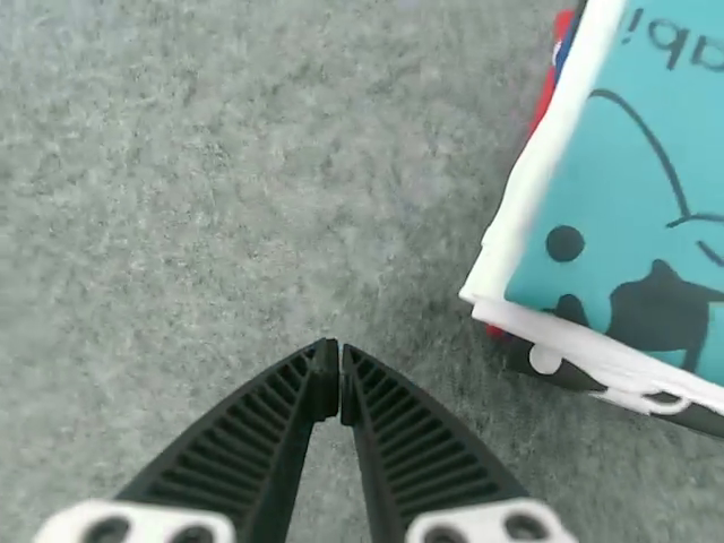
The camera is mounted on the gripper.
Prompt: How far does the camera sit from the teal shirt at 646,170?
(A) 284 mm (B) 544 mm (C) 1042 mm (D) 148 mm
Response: (D) 148 mm

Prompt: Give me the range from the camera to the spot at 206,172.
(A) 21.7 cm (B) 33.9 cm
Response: (A) 21.7 cm

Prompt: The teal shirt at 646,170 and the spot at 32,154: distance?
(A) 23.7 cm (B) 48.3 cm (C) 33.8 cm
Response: (A) 23.7 cm

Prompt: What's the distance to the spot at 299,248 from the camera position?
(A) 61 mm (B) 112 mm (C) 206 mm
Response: (C) 206 mm

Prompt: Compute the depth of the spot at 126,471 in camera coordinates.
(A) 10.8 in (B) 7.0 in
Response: (B) 7.0 in

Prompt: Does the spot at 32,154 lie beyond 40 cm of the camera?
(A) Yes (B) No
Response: (B) No

